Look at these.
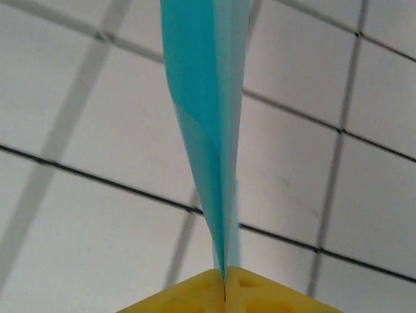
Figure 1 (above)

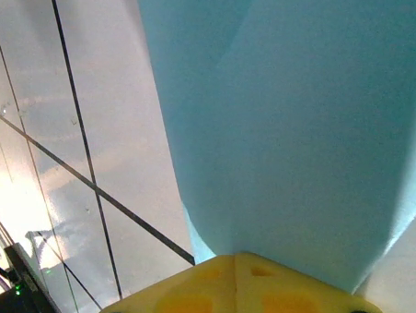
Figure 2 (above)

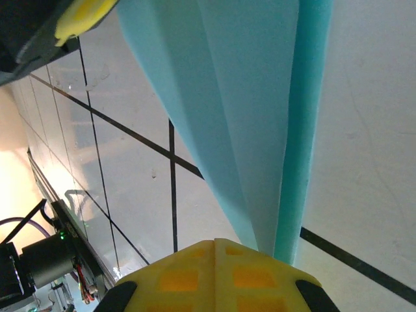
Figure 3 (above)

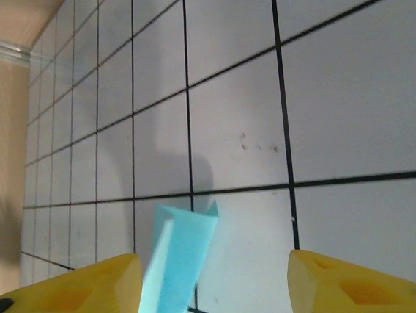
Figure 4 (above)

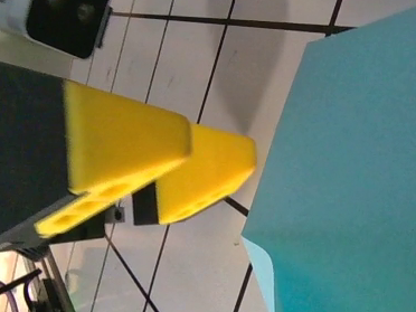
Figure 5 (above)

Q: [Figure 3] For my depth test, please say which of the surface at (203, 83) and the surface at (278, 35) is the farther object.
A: It's the surface at (203, 83).
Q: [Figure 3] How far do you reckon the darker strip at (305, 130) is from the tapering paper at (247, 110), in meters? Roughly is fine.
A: Estimated: 0.02 m.
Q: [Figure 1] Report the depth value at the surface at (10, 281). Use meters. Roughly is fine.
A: I'd estimate 0.18 m.
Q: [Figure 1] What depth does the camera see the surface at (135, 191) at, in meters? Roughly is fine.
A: Roughly 0.21 m.
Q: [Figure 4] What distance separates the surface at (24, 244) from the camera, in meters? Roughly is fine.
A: 0.65 m, roughly.
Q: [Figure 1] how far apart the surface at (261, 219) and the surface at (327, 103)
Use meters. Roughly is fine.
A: approx 0.12 m
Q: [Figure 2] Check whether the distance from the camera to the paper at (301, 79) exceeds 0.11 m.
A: No
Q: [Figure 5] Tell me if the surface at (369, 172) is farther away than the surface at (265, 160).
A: No
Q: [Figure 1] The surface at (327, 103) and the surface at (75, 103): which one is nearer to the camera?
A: That would be the surface at (75, 103).
